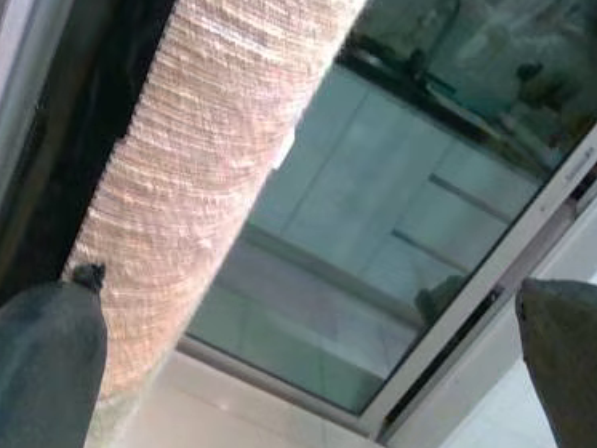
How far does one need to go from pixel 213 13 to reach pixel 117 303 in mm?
56

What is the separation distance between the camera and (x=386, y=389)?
4.708 ft

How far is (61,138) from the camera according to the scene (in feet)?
0.301

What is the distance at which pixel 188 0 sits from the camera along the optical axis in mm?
85

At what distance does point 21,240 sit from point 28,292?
0.57 inches

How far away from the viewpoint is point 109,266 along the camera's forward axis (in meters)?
0.109

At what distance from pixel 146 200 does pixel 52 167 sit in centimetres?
1.5

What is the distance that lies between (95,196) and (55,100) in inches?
0.62

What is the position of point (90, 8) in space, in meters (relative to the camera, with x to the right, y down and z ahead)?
(-0.028, -0.028, 0.085)

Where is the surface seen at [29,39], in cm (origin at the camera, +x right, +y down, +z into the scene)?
(-3.7, -2.5, 8.8)

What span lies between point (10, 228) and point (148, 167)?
0.024 meters

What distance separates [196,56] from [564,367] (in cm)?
6.6

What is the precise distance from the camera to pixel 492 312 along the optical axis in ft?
4.365

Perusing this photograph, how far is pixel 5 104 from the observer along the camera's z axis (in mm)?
90

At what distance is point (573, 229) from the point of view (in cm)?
121.1

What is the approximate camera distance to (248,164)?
0.364 feet

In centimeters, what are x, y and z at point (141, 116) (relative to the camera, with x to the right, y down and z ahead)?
(-2.2, -1.5, 9.1)

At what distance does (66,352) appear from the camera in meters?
0.079
